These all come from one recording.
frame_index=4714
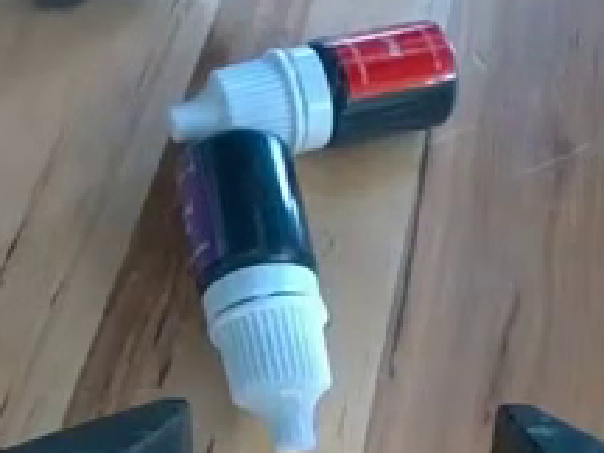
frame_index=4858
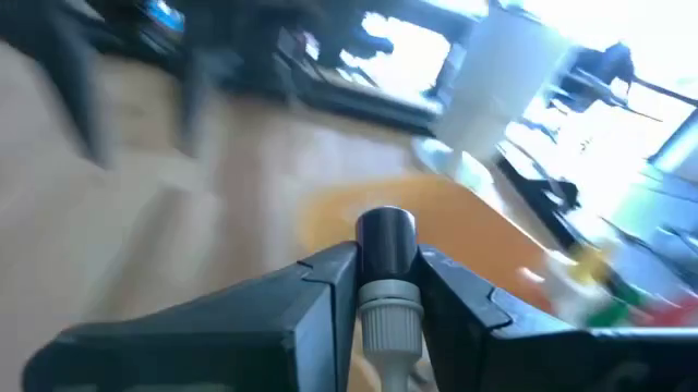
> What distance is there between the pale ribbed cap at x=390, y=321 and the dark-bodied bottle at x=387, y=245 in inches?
0.8in
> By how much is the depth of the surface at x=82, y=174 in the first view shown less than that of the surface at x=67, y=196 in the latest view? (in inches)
3.3in
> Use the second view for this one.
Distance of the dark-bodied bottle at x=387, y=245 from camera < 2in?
no
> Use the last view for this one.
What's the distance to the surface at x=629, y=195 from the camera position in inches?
126.4in
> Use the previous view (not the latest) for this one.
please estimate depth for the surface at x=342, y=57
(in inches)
6.0in
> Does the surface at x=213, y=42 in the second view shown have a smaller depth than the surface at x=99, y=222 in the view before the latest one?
no
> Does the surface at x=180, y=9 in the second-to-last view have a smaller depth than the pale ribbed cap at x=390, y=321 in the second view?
no
